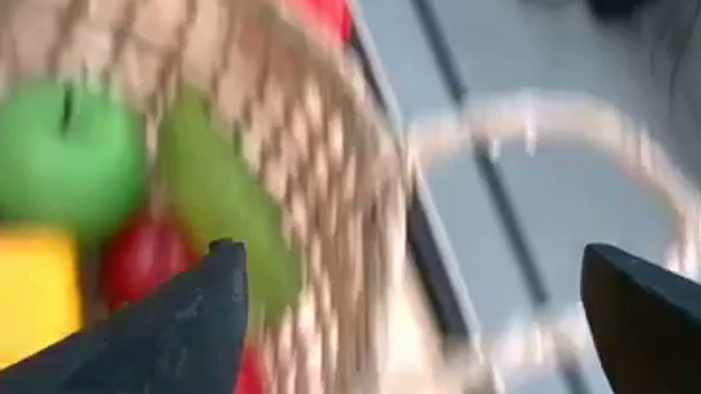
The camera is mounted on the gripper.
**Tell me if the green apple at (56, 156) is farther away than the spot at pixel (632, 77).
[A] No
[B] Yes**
A

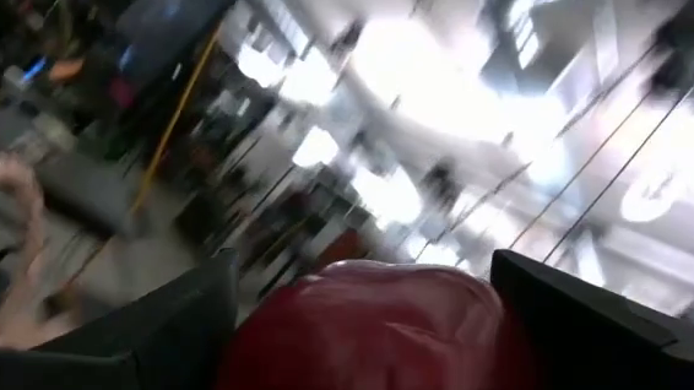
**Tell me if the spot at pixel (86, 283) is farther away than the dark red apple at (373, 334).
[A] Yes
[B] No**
A

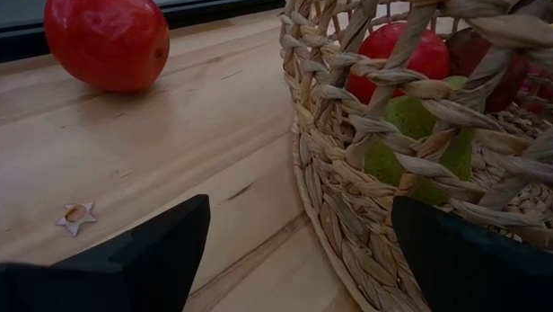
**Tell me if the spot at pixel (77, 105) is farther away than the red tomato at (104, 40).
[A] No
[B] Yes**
B

